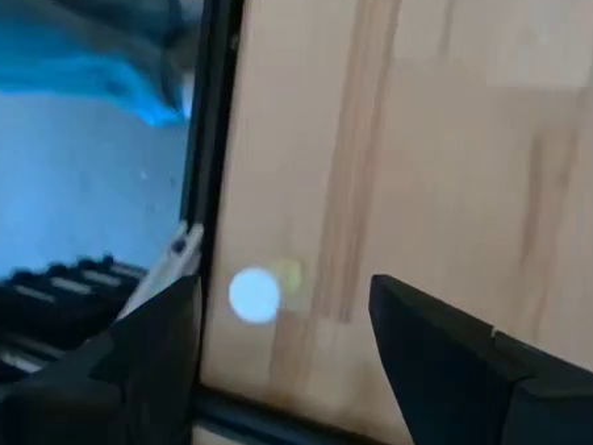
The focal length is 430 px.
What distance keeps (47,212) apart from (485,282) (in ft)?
5.072

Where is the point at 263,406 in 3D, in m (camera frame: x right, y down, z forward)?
(-0.022, 0.121, 0.282)

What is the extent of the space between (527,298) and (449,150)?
0.087 meters

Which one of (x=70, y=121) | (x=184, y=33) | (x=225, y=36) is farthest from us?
(x=70, y=121)

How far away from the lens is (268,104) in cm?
26.8

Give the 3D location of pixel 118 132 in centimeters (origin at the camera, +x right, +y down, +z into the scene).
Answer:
(-57.1, -28.9, 130.7)

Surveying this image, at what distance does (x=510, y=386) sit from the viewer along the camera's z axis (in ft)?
0.210

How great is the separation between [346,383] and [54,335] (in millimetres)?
231

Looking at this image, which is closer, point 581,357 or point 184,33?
point 581,357

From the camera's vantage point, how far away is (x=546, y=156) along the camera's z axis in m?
0.225

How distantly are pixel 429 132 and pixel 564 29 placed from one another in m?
0.077

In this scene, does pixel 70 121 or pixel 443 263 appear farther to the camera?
pixel 70 121

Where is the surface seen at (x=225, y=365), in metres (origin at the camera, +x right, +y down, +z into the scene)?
(-0.050, 0.098, 0.292)

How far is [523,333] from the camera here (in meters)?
0.235

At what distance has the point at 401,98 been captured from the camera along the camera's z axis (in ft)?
0.797

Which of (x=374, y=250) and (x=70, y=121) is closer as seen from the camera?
(x=374, y=250)

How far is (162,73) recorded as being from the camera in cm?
113.0

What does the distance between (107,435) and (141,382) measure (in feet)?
0.035

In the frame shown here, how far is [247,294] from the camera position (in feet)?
0.693

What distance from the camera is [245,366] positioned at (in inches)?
11.31

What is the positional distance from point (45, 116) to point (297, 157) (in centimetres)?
147.7

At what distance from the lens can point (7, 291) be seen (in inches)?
14.09

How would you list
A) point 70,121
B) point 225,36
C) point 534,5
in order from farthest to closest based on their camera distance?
point 70,121 → point 225,36 → point 534,5
